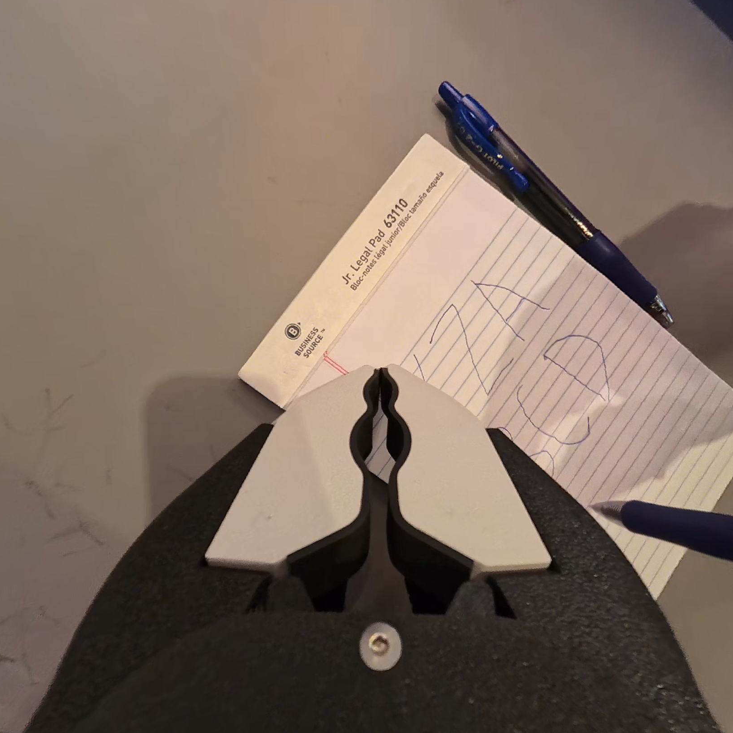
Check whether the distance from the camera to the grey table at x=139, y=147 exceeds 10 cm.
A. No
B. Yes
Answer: B
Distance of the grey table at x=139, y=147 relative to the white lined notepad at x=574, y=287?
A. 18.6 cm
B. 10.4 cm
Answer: A
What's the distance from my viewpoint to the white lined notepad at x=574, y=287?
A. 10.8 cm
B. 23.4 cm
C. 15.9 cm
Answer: C
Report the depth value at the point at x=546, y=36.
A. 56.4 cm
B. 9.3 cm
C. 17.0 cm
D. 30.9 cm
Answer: C
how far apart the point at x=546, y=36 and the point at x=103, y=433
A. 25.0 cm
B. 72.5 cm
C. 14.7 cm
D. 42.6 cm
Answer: A
